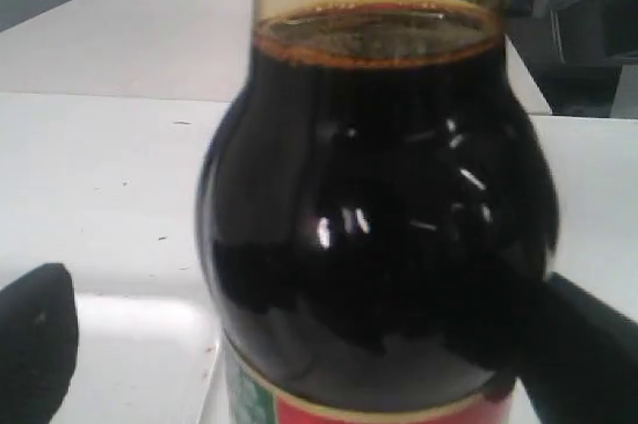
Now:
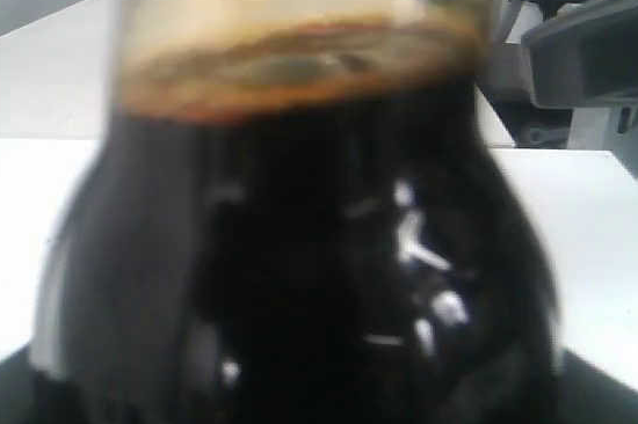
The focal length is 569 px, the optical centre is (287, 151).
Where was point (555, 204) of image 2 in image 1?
[582, 165]
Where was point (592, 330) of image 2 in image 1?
[605, 269]
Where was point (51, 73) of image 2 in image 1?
[113, 40]
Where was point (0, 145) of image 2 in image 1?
[76, 103]
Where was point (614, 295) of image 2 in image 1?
[629, 243]
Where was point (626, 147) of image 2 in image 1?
out of view
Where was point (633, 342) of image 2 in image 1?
out of view
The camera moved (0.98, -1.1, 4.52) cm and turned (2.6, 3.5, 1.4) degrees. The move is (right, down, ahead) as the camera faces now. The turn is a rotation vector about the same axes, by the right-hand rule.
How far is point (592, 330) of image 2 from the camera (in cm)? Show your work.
Match in image 1: (605, 269)
Lens distortion: small
With the camera's turn undone = (605, 269) rotated by (-2.6, -3.5, -1.4) degrees = (567, 285)
Disparity in y = 285 - 330 = -45 px
Pixels from centre = 285 - 151 = 134 px
Depth = (focal length * move down - pixels from centre * move ahead) / disparity = (569 * (-1.1) - 134 * 4.52) / (-45) = (-625.9 - 605.68) / (-45) = -1231.58 / (-45) = 27.4 cm
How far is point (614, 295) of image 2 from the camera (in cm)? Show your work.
Match in image 1: (629, 243)
Lens distortion: small
With the camera's turn undone = (629, 243) rotated by (-2.6, -3.5, -1.4) degrees = (588, 258)
Disparity in y = 258 - 295 = -37 px
Pixels from centre = 258 - 151 = 107 px
Depth = (focal length * move down - pixels from centre * move ahead) / disparity = (569 * (-1.1) - 107 * 4.52) / (-37) = (-625.9 - 483.64) / (-37) = -1109.54 / (-37) = 30.0 cm
